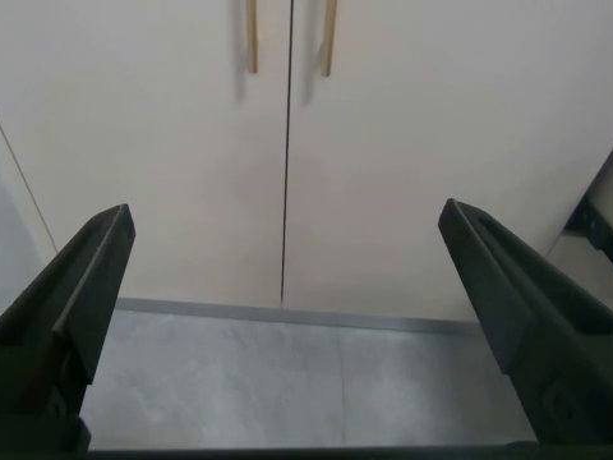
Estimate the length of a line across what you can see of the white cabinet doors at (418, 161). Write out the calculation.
Physical size ≈ 40.1 cm
Edges: (289, 161), (603, 161)
Size in pixels = 603 − 289 = 314 px
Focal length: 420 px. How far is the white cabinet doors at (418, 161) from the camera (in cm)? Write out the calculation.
Depth = focal length × physical size ÷ size in pixels = 420 × 40.1 ÷ 314 = 53.6 cm
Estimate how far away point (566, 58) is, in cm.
45.2
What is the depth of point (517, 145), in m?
0.527
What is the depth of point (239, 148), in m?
0.574
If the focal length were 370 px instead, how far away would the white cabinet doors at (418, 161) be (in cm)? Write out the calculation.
Depth = focal length × physical size ÷ size in pixels = 370 × 40.1 ÷ 314 = 47.3 cm
